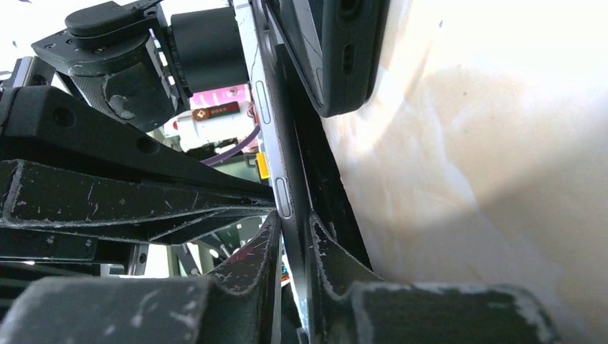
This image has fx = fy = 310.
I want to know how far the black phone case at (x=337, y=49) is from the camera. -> approx. 64 mm
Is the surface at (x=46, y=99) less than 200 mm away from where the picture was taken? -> yes
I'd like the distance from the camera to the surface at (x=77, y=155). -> approx. 116 mm
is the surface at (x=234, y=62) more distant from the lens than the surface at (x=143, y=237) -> yes
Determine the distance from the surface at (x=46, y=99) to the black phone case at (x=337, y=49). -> approx. 107 mm
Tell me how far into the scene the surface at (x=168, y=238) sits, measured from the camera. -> approx. 178 mm
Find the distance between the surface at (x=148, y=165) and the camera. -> approx. 135 mm
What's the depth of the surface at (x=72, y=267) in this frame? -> approx. 155 mm
